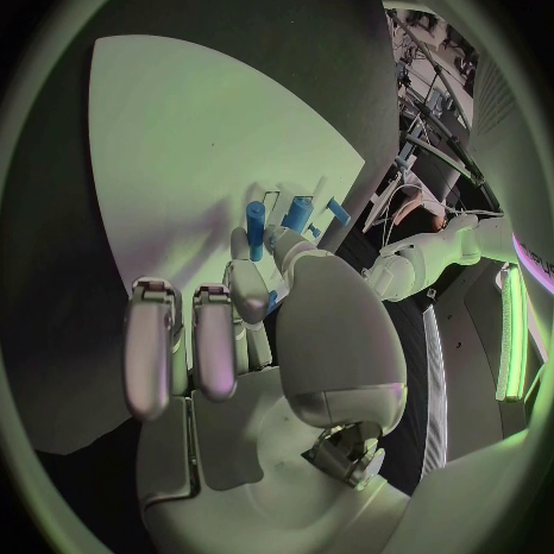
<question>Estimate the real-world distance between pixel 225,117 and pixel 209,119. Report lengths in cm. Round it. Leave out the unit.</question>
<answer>1</answer>
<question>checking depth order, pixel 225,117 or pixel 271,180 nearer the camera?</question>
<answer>pixel 225,117</answer>
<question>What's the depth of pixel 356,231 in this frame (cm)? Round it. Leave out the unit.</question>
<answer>229</answer>
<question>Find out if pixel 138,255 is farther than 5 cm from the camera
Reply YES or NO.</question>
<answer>YES</answer>
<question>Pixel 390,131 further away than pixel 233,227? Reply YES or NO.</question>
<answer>YES</answer>
